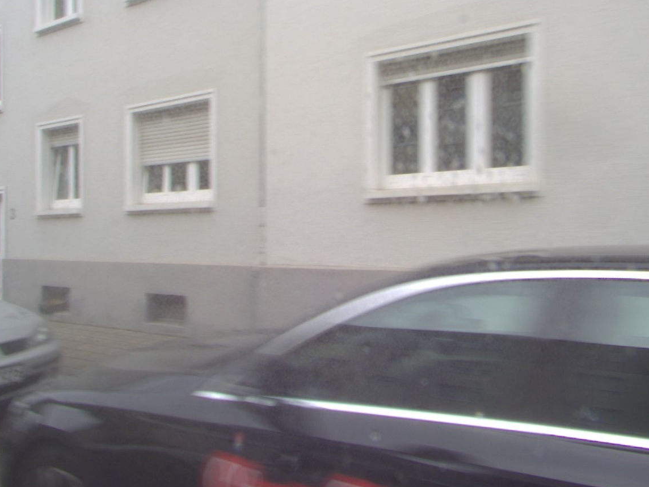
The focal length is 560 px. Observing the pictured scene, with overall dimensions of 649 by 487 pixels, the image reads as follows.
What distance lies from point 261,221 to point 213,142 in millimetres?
1359

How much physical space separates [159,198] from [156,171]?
0.65 metres

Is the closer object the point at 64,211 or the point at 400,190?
the point at 400,190

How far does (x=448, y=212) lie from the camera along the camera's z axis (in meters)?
5.71

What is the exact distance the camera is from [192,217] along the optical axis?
7860mm

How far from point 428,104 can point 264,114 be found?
2.14m

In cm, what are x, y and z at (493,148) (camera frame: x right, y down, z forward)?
(172, -93, 567)

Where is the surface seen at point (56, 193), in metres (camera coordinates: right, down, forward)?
(-4.82, -0.86, 9.97)

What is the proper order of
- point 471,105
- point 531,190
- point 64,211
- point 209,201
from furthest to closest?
point 64,211, point 209,201, point 471,105, point 531,190

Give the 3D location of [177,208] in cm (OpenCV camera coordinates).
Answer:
(-210, -48, 794)

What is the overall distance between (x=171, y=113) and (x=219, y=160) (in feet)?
4.53

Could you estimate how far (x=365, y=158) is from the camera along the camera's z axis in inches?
244

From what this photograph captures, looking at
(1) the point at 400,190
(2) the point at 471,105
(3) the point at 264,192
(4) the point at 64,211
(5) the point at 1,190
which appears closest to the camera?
(2) the point at 471,105

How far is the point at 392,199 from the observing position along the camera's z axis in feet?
19.6

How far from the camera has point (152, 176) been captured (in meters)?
8.90

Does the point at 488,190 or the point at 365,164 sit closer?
the point at 488,190

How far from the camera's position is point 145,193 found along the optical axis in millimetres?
8721

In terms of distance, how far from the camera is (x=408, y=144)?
89.2 feet

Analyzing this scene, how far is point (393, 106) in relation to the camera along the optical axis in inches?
247

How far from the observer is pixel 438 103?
5.97 m

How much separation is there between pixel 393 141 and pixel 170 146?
3.74 meters

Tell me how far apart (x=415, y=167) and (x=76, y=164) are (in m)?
19.4
